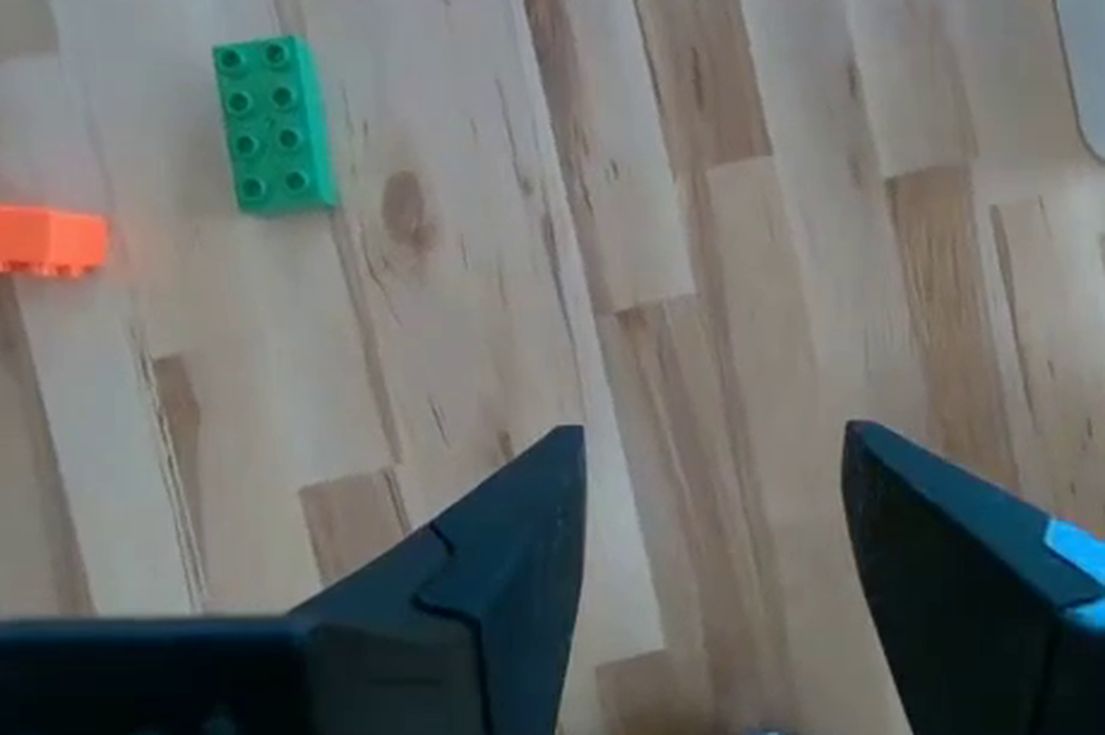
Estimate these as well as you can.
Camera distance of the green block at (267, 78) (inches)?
Its depth is about 11.5 inches.
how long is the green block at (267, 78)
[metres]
Somewhere around 0.065 metres.
